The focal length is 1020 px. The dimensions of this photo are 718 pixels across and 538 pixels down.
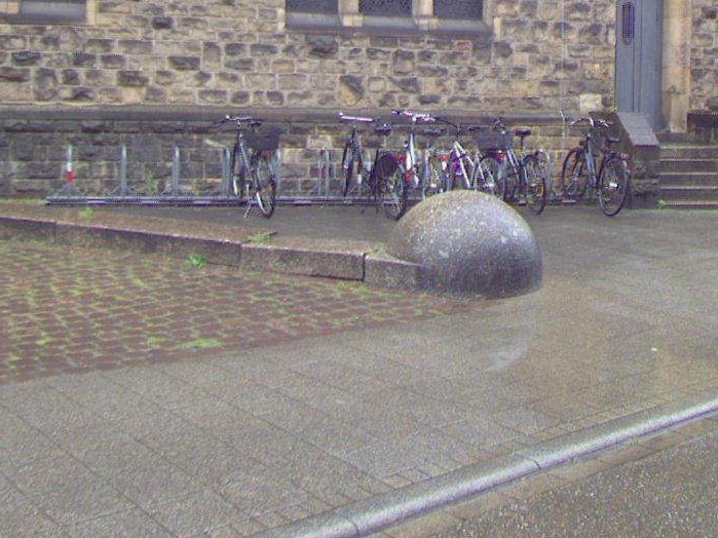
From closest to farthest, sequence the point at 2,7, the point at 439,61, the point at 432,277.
the point at 432,277 → the point at 2,7 → the point at 439,61

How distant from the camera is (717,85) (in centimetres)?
1552

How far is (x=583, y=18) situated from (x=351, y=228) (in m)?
5.36

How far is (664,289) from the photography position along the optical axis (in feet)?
26.3

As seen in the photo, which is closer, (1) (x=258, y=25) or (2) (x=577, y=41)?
(1) (x=258, y=25)

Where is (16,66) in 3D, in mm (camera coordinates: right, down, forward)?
(-4040, -2303, 11958)

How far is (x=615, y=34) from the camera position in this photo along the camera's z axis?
15.3 metres

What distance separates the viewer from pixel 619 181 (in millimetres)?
12313

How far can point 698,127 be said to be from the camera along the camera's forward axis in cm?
1535

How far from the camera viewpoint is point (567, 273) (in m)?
8.51

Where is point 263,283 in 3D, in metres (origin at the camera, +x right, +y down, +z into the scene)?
(-0.72, 0.10, 7.89)

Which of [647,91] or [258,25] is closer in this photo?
[258,25]

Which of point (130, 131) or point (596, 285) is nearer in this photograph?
point (596, 285)

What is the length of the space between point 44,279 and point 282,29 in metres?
6.21

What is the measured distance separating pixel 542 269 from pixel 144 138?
6129 mm

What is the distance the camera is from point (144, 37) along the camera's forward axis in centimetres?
1233

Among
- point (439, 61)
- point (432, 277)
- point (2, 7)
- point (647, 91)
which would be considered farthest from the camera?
point (647, 91)

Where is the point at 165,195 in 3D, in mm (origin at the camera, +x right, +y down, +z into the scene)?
(-2256, -835, 12051)

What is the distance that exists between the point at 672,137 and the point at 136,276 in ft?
33.6

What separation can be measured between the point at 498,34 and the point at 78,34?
5464mm

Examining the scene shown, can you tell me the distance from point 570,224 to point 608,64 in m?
3.68

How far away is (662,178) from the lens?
1302cm

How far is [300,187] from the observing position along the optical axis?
13.0 metres
